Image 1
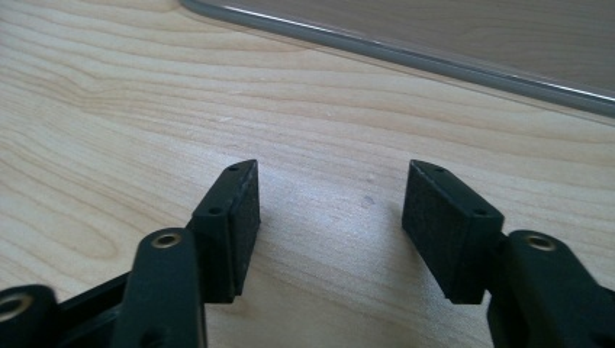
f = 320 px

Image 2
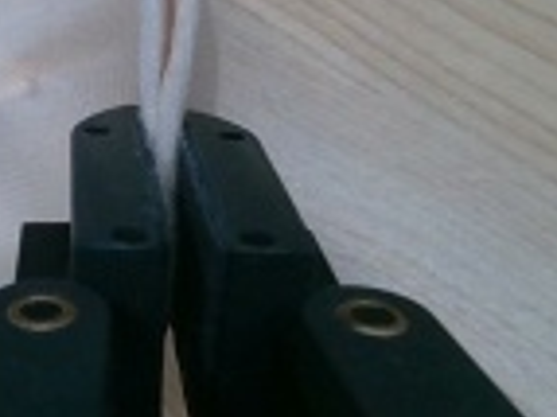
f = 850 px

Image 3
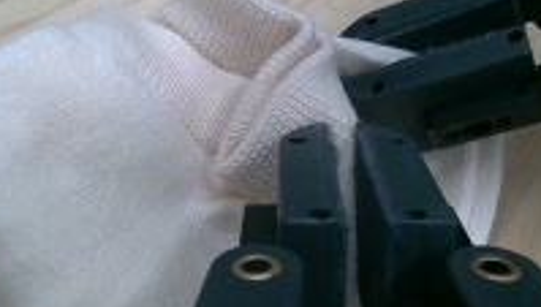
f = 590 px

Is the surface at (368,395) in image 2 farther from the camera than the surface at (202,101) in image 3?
No
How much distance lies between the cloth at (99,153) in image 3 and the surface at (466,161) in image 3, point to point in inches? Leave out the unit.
2.7
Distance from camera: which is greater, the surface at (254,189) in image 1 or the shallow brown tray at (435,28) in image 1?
shallow brown tray at (435,28) in image 1
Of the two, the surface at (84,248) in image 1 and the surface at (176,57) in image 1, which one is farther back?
surface at (176,57) in image 1
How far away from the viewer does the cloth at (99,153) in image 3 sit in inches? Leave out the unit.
3.3
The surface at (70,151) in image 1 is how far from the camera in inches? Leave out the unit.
4.9
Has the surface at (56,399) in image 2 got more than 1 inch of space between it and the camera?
Yes
